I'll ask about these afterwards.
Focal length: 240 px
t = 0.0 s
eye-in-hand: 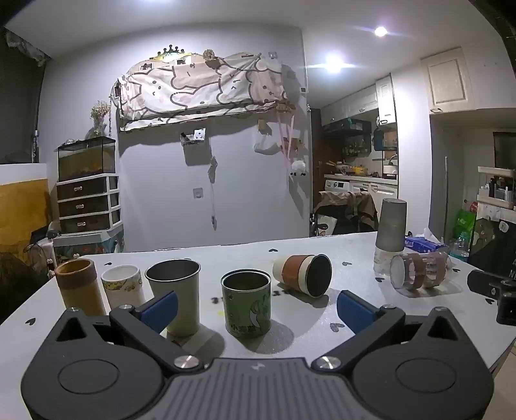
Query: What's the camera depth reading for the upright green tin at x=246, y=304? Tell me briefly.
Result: 31.6 centimetres or so.
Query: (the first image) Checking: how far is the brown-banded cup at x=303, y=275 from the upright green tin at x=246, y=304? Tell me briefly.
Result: About 13.7 centimetres apart.
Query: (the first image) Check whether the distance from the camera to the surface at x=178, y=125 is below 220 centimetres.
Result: Yes.
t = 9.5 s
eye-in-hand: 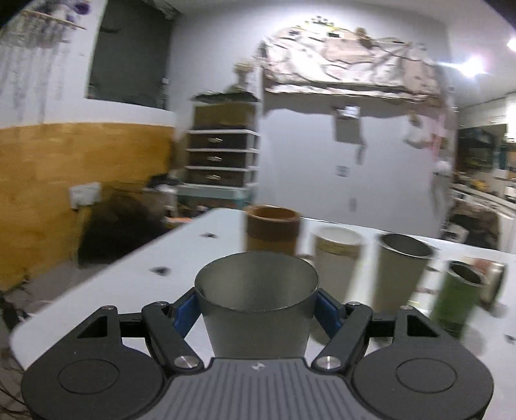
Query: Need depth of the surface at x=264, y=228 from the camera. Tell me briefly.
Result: Depth: 25.2 centimetres.
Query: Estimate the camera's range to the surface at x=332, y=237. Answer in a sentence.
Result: I'd say 26.1 centimetres.
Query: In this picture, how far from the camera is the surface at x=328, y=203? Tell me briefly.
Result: 124.6 centimetres from the camera.
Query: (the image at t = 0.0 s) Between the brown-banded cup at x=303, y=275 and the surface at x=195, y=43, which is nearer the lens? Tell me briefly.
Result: The brown-banded cup at x=303, y=275.
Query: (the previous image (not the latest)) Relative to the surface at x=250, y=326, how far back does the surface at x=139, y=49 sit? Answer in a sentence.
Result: The surface at x=139, y=49 is farther by 65.6 centimetres.
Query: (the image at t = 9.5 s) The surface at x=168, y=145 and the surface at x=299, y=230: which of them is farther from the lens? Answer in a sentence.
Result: That's the surface at x=168, y=145.
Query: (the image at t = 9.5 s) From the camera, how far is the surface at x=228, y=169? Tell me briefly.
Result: About 110.7 centimetres from the camera.
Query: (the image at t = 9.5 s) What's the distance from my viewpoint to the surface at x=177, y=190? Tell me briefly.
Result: About 112.7 centimetres from the camera.
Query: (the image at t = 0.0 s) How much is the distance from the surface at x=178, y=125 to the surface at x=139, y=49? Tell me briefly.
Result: Roughly 61.3 centimetres.
